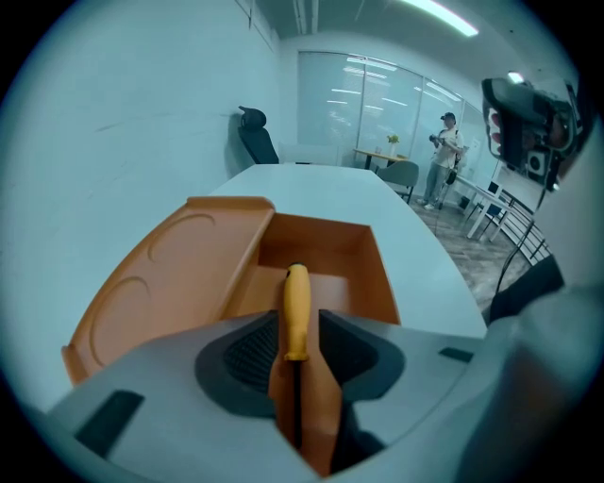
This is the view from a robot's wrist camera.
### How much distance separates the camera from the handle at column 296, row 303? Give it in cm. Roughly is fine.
Roughly 11 cm.

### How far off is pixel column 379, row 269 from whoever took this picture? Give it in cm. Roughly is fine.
The camera is 12 cm from pixel column 379, row 269.

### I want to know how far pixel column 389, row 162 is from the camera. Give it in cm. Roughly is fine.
Its depth is about 167 cm.

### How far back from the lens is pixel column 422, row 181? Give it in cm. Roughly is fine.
Close to 238 cm.

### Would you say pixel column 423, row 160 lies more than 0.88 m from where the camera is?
yes

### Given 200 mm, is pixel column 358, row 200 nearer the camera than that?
no

